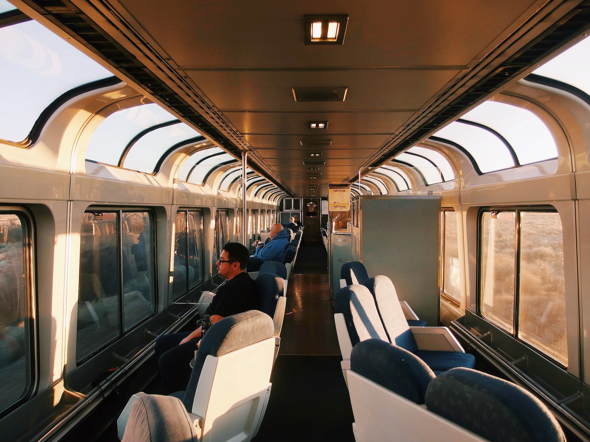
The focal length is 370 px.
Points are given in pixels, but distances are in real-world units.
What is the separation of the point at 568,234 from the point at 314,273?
9038 mm

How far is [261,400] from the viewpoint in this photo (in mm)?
2521

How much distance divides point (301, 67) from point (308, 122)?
153 centimetres

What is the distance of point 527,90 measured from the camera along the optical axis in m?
3.28

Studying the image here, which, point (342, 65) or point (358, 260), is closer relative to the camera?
point (342, 65)

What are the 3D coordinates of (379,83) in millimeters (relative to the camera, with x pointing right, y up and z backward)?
(578, 943, -2543)

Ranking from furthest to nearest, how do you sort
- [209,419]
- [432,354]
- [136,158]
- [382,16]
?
[136,158] → [432,354] → [209,419] → [382,16]

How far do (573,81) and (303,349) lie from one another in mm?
4227

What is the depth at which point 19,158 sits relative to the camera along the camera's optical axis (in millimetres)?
2721

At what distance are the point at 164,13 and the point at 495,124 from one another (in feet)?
13.8

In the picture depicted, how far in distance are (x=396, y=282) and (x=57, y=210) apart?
434cm

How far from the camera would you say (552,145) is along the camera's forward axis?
12.4ft

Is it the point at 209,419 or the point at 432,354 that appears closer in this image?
the point at 209,419

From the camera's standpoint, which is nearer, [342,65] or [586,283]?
[342,65]

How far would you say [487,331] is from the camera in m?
5.22

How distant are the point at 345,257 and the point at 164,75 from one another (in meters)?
6.22

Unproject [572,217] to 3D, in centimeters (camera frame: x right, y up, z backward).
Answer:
(245, 4, -328)

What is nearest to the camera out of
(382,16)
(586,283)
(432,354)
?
(382,16)

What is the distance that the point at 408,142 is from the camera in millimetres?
4875

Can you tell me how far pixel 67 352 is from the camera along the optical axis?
337 cm

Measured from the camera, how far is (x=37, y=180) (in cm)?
286

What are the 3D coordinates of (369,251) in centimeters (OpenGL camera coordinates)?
(111, -45, -555)

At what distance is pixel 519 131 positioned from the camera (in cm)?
427
